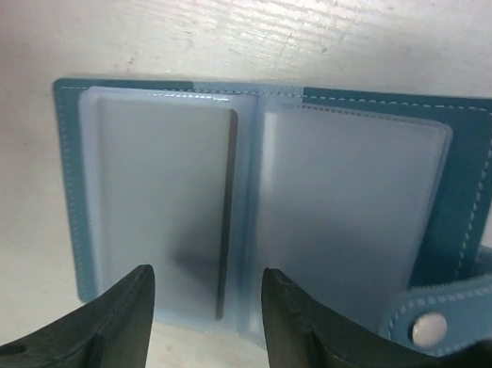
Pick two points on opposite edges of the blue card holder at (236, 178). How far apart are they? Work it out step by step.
Physical size: about 16.3 cm
Opposite edges: (67, 201), (483, 228)
Size in pixels = sqrt((483 - 67)^2 + (228 - 201)^2) = 417 px
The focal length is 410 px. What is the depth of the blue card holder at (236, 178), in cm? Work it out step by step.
Distance = focal length * physical size / size in pixels = 410 * 16.3 / 417 = 16.0 cm
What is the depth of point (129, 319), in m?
0.102
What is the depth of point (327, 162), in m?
0.143
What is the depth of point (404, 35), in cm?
12.9
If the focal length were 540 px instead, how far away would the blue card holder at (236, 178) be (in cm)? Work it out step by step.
Distance = focal length * physical size / size in pixels = 540 * 16.3 / 417 = 21.1 cm
